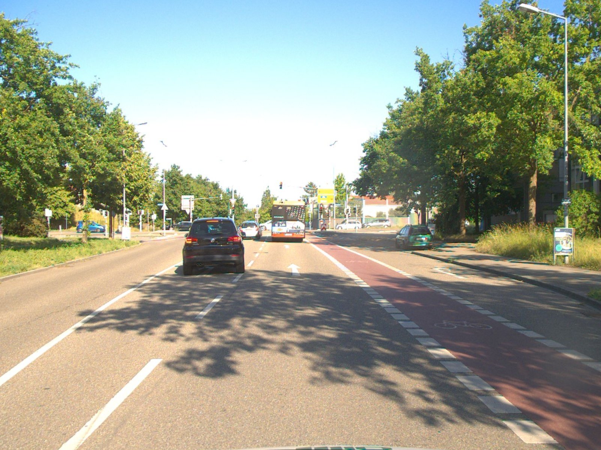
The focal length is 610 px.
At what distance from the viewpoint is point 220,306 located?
37.2 ft

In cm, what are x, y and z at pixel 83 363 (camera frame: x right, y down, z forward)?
(-242, 147, 681)

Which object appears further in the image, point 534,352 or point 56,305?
point 56,305

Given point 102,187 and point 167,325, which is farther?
point 102,187

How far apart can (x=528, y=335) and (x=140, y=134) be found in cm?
4359

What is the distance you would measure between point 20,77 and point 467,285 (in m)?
19.2

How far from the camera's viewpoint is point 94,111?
122 ft

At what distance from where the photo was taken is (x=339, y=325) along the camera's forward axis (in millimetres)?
9275

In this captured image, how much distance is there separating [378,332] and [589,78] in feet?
77.5

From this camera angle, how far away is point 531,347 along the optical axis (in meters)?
7.82

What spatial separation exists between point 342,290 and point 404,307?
3.05 m

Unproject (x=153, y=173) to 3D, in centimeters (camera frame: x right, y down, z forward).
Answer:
(-1166, -386, 4832)

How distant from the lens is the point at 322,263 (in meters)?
23.2

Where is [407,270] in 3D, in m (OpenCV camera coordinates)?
(3.58, 1.45, 20.25)

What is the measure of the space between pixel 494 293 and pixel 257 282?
5.84 meters

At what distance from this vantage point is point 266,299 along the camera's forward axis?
12289mm

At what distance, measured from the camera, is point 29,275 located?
66.6 feet

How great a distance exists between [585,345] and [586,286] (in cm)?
695

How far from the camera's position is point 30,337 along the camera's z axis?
343 inches

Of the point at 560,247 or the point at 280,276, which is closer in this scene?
the point at 280,276

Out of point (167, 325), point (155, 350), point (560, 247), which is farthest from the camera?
point (560, 247)

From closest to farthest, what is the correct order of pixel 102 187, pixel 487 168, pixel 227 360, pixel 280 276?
pixel 227 360 < pixel 280 276 < pixel 487 168 < pixel 102 187

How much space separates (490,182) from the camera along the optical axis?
4616cm
